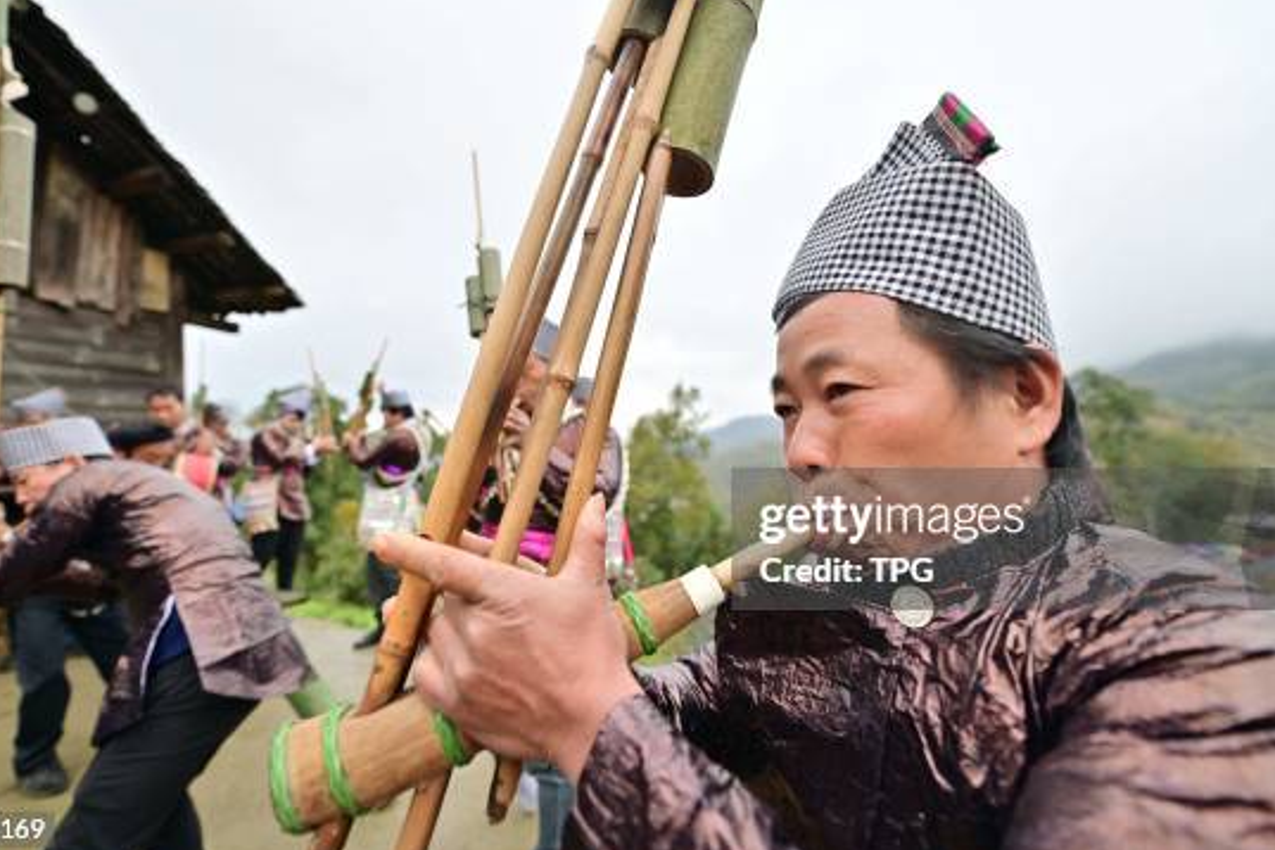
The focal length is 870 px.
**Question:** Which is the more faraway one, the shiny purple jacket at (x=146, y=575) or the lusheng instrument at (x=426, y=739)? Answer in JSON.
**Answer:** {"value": "shiny purple jacket"}

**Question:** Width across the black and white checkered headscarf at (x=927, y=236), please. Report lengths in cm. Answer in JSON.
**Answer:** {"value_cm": 18.9}

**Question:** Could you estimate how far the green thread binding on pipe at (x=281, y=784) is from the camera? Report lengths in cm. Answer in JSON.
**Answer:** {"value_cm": 59.6}

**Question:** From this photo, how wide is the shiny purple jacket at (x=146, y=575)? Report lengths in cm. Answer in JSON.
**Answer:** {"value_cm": 49.6}

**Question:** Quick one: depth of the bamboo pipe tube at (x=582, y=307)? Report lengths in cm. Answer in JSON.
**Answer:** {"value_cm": 69.6}

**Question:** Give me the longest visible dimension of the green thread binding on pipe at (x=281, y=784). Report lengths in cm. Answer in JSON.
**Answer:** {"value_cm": 7.7}

